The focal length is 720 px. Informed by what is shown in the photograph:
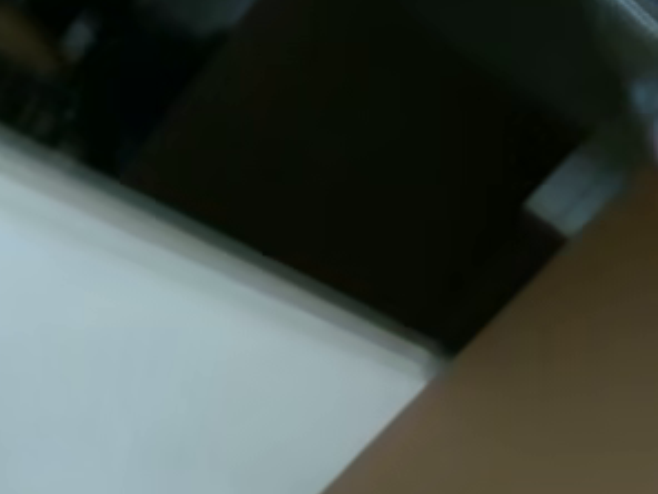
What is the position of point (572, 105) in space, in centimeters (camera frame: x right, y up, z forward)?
(32.6, 19.0, 105.5)

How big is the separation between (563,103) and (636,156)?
14.4 centimetres

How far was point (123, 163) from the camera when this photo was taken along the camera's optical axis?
0.653m

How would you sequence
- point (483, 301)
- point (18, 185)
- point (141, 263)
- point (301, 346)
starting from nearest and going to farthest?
point (18, 185) < point (141, 263) < point (301, 346) < point (483, 301)

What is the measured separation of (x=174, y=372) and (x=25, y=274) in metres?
0.226

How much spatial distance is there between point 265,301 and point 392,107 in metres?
0.268

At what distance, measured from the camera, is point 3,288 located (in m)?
0.541

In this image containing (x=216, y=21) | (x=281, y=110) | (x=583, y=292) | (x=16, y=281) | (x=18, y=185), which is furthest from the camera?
(x=583, y=292)

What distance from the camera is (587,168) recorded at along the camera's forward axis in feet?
3.611

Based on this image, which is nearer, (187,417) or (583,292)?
(187,417)

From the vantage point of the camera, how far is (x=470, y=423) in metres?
1.042

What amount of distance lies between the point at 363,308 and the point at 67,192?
511 millimetres

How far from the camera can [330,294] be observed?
908 mm

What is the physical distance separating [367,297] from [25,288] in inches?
20.53

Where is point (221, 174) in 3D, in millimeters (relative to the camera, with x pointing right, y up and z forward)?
(-111, 73, 731)

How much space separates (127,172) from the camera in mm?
661

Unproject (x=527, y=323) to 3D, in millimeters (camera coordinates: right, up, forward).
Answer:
(272, -109, 1048)

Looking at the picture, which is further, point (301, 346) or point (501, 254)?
point (501, 254)

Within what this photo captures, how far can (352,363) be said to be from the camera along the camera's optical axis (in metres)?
0.929

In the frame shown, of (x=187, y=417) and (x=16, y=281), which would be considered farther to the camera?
(x=187, y=417)

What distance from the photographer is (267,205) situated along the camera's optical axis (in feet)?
2.595

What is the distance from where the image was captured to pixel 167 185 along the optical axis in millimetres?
698

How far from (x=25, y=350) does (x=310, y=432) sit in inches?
18.85
